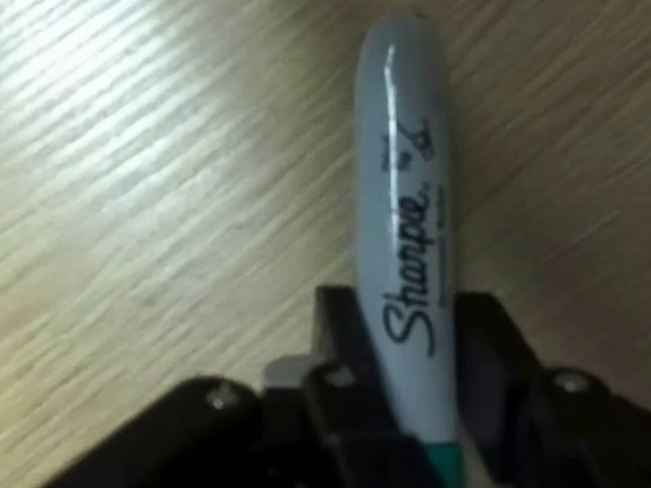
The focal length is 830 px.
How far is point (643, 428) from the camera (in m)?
0.115
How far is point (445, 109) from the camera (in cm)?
16.7
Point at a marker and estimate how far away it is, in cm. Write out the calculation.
Position in the image: (405, 187)
Opposite edges: (356, 264), (451, 260)
Size in pixels = √((451 - 356)² + (264 - 260)²) = 95 px
True size ≈ 1.8 cm
Depth = focal length · true size / size in pixels = 830 · 1.8 / 95 = 15.7 cm
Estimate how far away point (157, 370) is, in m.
0.195
